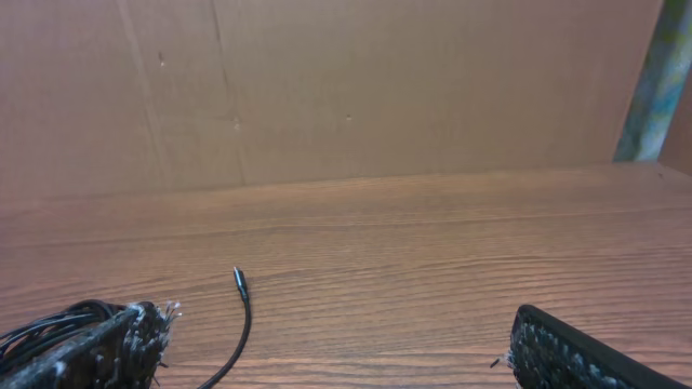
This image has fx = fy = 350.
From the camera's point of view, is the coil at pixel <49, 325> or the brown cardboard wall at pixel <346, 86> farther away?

The brown cardboard wall

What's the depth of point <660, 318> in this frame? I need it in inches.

Approx. 12.3 in

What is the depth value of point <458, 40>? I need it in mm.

Approx. 543 mm

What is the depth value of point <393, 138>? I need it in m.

Approx. 0.610 m

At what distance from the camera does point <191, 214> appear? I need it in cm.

Approx. 55.5 cm

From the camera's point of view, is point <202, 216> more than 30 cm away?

Yep

